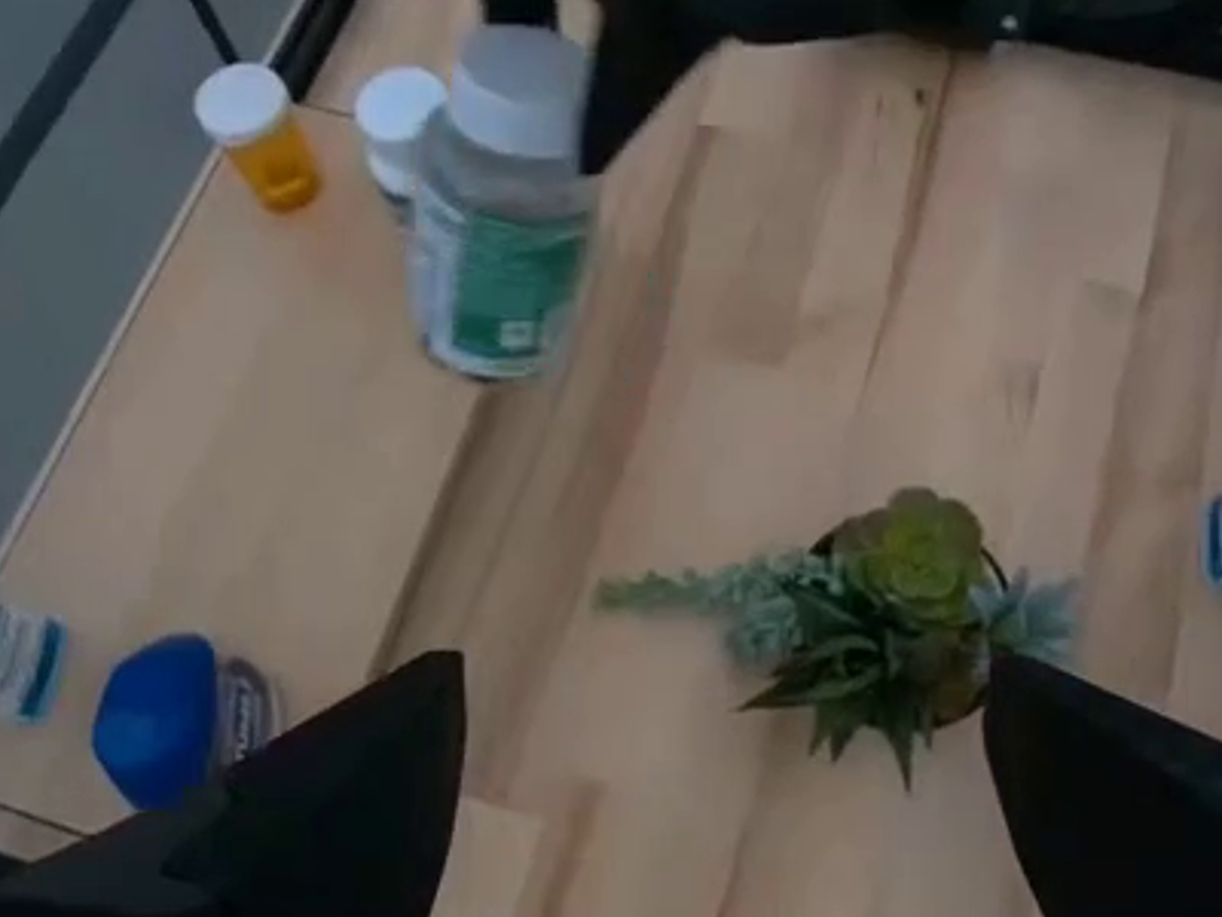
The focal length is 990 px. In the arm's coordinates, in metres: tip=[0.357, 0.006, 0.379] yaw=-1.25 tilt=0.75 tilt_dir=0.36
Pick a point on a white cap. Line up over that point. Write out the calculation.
White cap: at (517, 96)
Spot straight below the gripper: (704, 899)
Error right in the picture ≈ -0.056 m
Error up in the picture ≈ 0.215 m
Picture right, in the arm's axes = (cos(yaw), sin(yaw)) = (cos(-1.25), sin(-1.25)) = (0.315, -0.949)
Picture up, in the arm's axes = (-sin(yaw), cos(yaw)) = (0.949, 0.315)
Move = error right × picture right + error up × picture up = -0.056 × (0.315, -0.949) + 0.215 × (0.949, 0.315) = (0.186, 0.121) m
Goal = tip + move = (0.357, 0.006) + (0.186, 0.121) = (0.543, 0.127) m
Length of the move = √(0.186² + 0.121²) = 0.222 m
Already lined up (within 0.02 m)? 0.222 ≥ 0.02, so no
